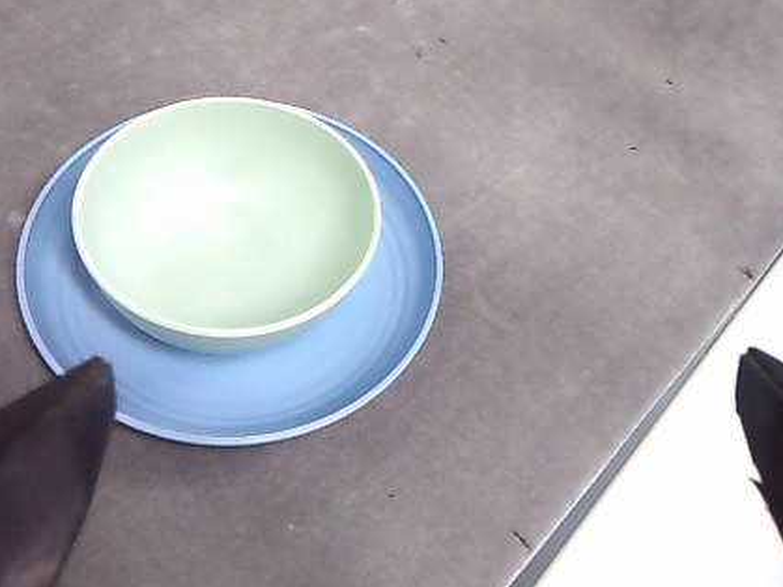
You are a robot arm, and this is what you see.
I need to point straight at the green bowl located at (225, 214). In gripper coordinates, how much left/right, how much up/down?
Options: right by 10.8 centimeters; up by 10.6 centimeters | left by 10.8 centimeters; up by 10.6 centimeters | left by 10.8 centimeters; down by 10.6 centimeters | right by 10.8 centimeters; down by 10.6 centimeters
left by 10.8 centimeters; down by 10.6 centimeters

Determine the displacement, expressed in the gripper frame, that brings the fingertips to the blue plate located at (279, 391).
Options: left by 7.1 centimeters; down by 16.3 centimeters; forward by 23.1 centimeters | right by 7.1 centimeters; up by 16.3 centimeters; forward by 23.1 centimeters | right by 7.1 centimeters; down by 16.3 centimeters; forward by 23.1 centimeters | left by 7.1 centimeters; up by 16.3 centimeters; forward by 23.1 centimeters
left by 7.1 centimeters; down by 16.3 centimeters; forward by 23.1 centimeters

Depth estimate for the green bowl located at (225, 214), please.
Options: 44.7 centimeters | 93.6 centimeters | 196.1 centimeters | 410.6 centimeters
44.7 centimeters

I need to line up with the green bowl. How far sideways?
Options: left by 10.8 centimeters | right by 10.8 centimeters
left by 10.8 centimeters

